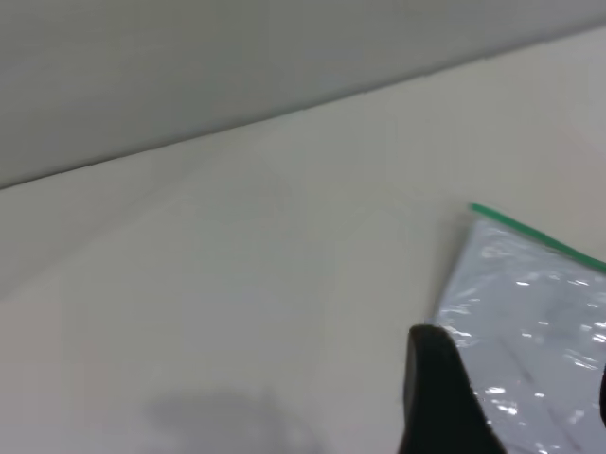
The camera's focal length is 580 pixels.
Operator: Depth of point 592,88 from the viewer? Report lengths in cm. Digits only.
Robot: 72.3
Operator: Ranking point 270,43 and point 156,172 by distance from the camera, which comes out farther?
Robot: point 156,172
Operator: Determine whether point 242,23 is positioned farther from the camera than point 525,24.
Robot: Nope.
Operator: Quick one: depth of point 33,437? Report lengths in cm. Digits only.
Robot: 55.2
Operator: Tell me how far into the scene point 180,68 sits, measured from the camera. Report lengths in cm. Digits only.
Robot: 54.6
